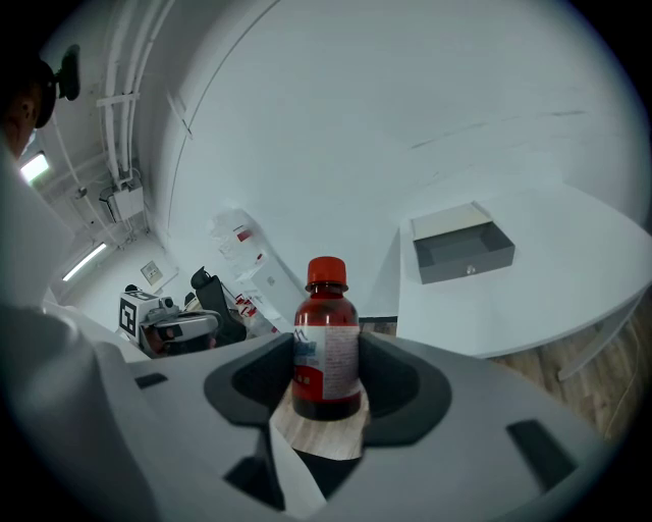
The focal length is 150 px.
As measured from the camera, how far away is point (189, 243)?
1.736 m

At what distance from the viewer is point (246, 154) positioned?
727mm

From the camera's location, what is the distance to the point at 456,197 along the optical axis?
19.05 inches

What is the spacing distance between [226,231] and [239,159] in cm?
45.6

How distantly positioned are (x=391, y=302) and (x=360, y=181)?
2.471 feet

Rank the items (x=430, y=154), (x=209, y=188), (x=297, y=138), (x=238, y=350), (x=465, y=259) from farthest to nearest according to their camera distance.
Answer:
1. (x=209, y=188)
2. (x=297, y=138)
3. (x=430, y=154)
4. (x=465, y=259)
5. (x=238, y=350)

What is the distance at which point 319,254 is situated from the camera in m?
0.948

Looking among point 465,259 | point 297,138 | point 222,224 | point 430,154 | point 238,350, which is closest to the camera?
point 238,350

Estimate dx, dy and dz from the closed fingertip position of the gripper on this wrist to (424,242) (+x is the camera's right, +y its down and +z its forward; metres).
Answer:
(0.287, -0.102, 0.289)

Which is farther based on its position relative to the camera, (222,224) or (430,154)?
(222,224)

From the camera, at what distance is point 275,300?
1.027 meters

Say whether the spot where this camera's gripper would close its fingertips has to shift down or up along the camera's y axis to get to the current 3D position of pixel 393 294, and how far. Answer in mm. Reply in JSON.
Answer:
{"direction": "down", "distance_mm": 164}

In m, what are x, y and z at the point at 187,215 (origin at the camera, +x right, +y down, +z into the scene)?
(-1.566, -0.496, 1.362)

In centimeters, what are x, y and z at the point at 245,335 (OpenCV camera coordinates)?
(-72.8, 68.6, 120.4)

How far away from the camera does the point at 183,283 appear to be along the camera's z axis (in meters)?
3.349

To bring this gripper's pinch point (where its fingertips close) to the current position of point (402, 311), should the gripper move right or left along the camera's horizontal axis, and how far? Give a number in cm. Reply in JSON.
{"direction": "right", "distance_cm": 17.3}

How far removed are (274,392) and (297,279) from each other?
1125 millimetres

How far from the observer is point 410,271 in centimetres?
39.8

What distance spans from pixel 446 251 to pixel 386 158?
42.4cm

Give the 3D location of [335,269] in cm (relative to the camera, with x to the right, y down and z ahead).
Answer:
(0.7, 0.7, 10.6)

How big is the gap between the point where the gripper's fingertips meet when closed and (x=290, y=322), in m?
1.095

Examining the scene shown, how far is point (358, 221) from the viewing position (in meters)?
0.734

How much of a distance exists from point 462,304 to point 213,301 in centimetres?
160.7

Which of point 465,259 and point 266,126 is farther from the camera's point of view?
point 266,126

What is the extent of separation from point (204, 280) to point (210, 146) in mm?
1097

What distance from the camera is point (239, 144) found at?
0.698 m
